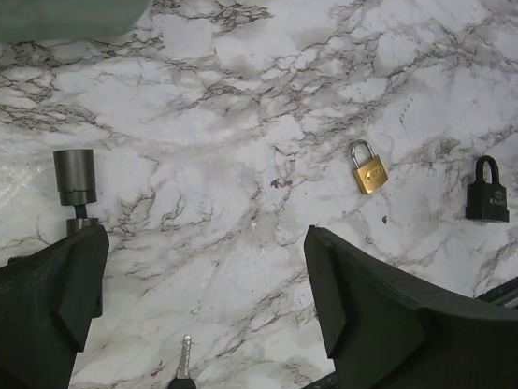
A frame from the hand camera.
Tell me the gap between the fingertips and the key at pixel column 182, row 387. roughly 9.0 in
